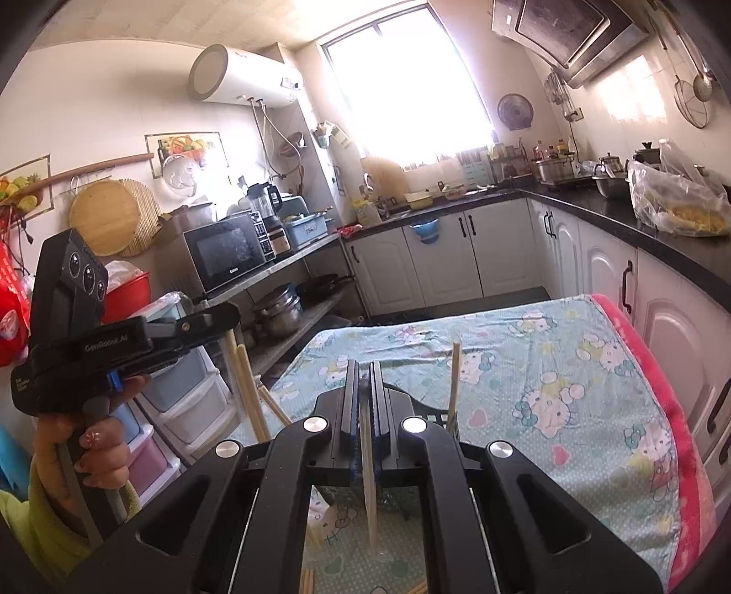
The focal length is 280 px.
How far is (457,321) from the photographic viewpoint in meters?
0.65

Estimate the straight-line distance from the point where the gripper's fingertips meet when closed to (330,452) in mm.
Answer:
59

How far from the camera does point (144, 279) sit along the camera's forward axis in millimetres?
773

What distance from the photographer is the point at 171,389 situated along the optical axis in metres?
0.78

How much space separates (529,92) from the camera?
4.619ft

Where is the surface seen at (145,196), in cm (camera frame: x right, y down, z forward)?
(-106.0, -50.8, 98.6)

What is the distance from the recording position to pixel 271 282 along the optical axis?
5.789 ft

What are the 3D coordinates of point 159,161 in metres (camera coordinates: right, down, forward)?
(-1.102, -0.754, 1.080)

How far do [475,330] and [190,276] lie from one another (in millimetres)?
1005

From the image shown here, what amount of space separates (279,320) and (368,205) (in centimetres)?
120.6

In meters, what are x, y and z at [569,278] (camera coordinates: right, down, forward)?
(0.868, -0.094, 0.950)

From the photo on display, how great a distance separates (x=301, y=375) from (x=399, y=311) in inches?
56.08

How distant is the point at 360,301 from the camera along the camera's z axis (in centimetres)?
201.8

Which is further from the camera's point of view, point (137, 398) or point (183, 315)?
point (183, 315)

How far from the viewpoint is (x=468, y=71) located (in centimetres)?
156.3

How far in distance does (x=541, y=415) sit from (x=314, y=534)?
341 millimetres

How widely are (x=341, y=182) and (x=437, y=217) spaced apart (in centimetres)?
103.9

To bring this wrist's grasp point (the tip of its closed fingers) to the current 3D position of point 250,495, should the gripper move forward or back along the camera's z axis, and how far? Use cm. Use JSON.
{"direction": "back", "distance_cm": 6.8}

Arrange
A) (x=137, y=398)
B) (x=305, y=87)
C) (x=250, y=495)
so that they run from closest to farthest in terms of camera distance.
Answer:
1. (x=250, y=495)
2. (x=137, y=398)
3. (x=305, y=87)

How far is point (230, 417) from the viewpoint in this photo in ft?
3.17

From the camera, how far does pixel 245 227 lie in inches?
46.84

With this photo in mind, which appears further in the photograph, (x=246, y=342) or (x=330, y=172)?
(x=330, y=172)

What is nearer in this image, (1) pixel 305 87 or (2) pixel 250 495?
(2) pixel 250 495

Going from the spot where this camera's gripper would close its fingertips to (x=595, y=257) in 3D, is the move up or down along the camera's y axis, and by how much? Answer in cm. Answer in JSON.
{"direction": "up", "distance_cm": 16.5}

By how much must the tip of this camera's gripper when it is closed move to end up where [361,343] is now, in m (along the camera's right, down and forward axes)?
(-0.006, 0.074, 0.585)

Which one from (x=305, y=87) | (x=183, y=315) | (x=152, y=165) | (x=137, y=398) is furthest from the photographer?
(x=305, y=87)

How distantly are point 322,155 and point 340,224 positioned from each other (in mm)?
613
